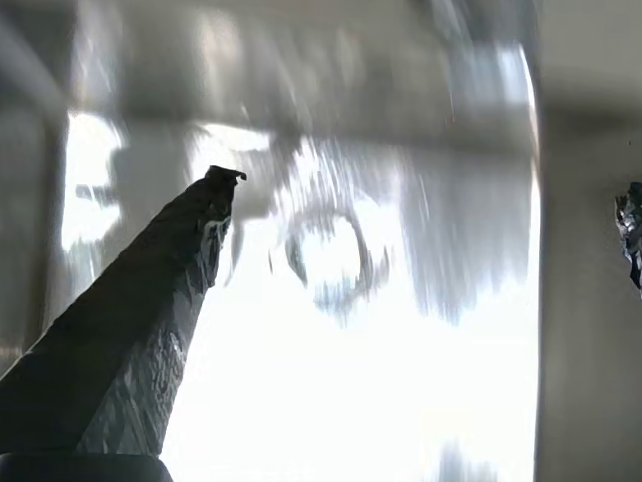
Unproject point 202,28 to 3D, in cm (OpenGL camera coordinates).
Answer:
(-6.2, 11.3, -28.9)

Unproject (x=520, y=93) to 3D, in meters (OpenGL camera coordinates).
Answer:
(0.134, 0.099, -0.348)

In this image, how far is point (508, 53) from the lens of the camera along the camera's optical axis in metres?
0.337

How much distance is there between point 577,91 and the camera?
1.152 ft

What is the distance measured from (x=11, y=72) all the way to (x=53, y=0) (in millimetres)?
56

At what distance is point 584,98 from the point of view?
1.161ft

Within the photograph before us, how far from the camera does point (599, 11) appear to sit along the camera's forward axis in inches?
13.81

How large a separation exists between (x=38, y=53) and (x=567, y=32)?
320mm

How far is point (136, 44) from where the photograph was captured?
284 millimetres

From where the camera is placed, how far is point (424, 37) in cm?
32.2

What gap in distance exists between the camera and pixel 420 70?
327 millimetres

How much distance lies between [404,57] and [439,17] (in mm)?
35

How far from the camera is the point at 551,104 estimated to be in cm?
35.1

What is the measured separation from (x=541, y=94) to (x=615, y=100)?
0.201 ft

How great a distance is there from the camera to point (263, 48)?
0.978 ft

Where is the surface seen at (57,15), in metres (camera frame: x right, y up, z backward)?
(-0.128, 0.111, -0.272)
